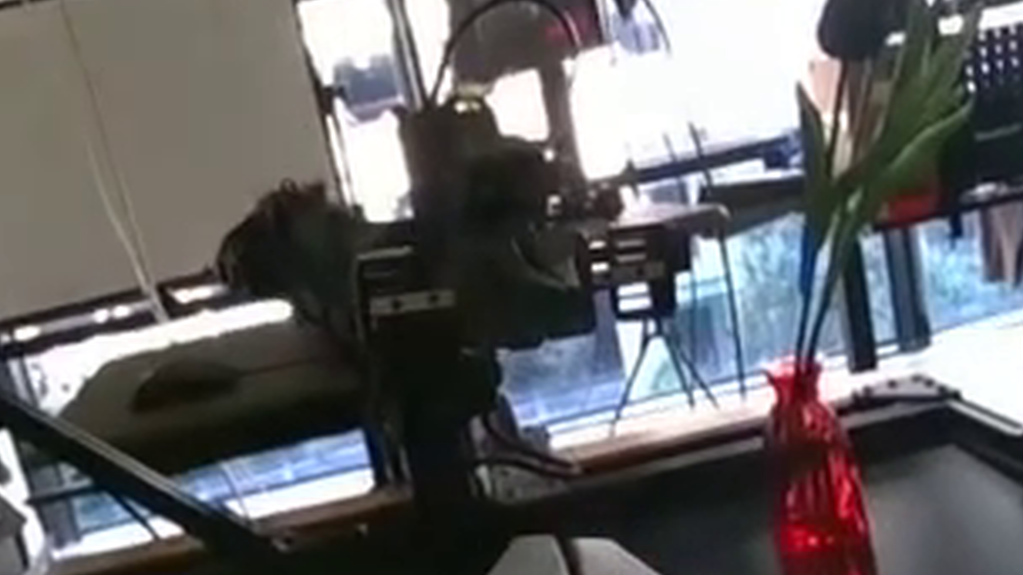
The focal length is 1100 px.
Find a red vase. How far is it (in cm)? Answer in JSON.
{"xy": [819, 512], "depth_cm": 64.0}
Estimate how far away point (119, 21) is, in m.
3.155
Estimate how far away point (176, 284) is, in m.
3.324
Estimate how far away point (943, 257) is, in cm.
365.6
